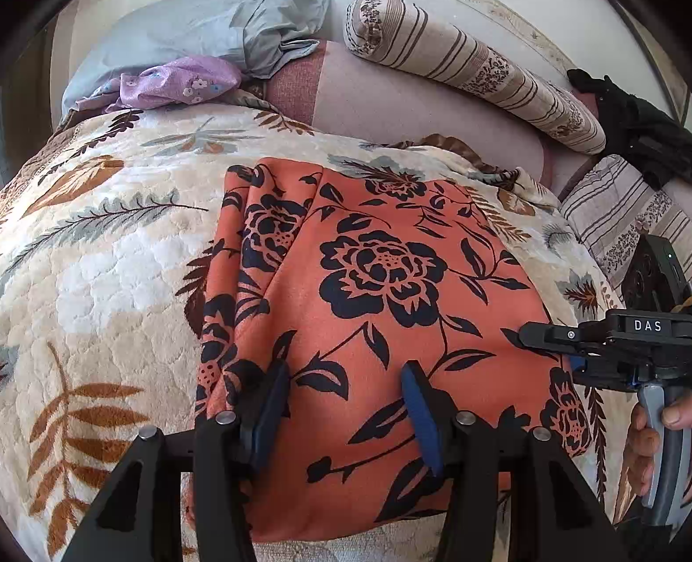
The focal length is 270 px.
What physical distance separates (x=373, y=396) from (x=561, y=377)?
0.127 metres

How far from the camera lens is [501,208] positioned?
426 millimetres

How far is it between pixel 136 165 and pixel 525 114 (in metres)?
0.740

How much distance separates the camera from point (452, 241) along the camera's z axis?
7.49 inches

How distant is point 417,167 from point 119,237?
42.1cm

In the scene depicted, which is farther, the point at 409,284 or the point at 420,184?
the point at 420,184

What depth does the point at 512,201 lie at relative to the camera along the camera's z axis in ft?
1.617

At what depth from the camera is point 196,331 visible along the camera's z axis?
13.8cm

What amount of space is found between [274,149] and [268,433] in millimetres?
353

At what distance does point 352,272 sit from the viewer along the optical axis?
14.5 centimetres

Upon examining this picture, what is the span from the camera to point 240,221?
0.155 m

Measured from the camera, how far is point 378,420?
3.82 inches

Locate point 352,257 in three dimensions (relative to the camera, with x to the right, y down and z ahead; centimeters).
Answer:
(0.3, -1.3, 15.2)

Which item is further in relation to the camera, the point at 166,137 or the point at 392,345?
the point at 166,137

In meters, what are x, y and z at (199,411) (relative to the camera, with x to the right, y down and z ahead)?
(-0.059, 0.051, 0.088)

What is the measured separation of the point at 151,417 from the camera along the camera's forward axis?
0.312 feet

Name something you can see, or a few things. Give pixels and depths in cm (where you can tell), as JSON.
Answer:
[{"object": "orange cloth", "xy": [380, 303], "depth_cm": 13.6}, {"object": "pillows", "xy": [473, 69]}]

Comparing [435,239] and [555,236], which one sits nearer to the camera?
[435,239]
